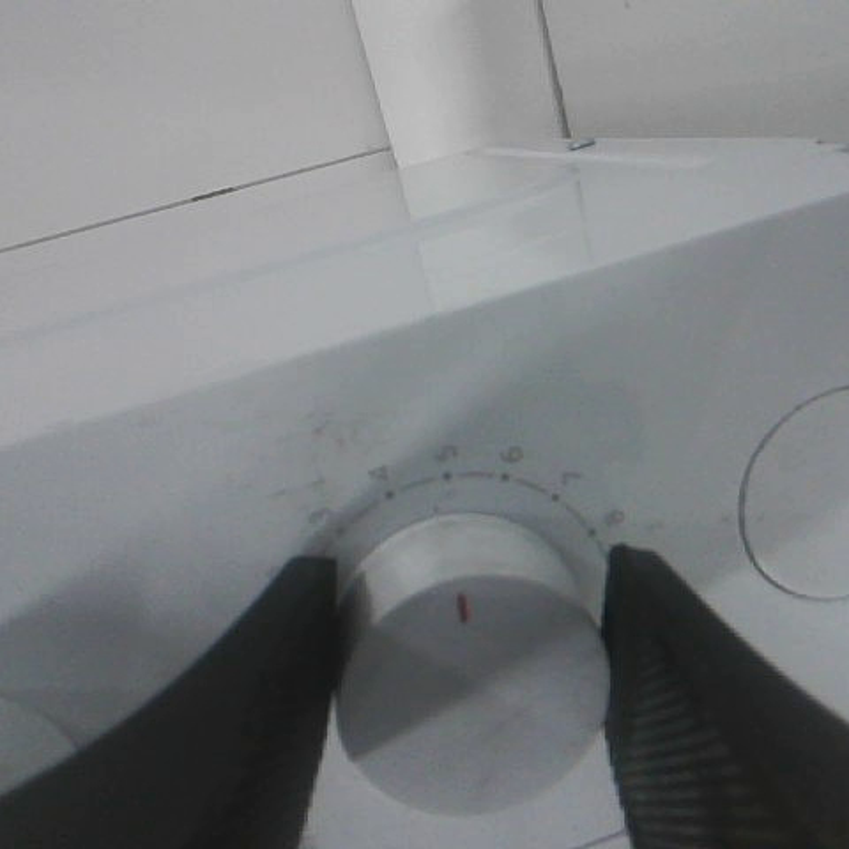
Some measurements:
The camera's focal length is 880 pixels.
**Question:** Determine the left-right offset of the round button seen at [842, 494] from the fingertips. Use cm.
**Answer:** right: 6 centimeters

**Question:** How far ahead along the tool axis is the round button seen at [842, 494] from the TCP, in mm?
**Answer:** around 20 millimeters

